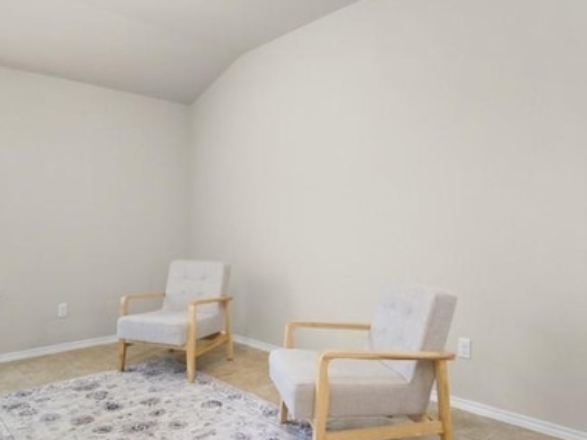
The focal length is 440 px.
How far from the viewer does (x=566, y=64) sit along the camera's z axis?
239 cm

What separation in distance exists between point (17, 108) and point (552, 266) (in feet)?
13.5

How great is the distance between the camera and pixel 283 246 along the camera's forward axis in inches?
150

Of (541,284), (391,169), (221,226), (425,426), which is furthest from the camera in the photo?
(221,226)

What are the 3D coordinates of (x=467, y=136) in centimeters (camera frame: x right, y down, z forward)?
(104, -50, 273)

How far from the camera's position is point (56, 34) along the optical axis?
131 inches

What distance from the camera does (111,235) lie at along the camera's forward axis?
421 cm

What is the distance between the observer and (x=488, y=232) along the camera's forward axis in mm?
2644

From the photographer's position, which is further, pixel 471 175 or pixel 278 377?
pixel 471 175

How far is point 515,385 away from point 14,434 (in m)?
2.76

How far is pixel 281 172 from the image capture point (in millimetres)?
3838

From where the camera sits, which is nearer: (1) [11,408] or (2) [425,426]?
(2) [425,426]

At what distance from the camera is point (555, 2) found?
242 cm

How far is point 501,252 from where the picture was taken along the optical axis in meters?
2.60

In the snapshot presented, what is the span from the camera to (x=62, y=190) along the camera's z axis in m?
3.87

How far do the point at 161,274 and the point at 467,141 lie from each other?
327 cm

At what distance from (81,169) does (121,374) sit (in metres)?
1.95

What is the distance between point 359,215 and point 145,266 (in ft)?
7.96

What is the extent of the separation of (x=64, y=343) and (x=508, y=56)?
13.4 feet

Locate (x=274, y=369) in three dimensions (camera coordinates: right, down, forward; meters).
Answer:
(-0.11, 0.80, 2.34)

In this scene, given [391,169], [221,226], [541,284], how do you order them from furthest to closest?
[221,226] → [391,169] → [541,284]

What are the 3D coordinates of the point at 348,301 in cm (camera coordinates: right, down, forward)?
(40, 61, 331)

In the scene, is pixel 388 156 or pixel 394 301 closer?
pixel 394 301
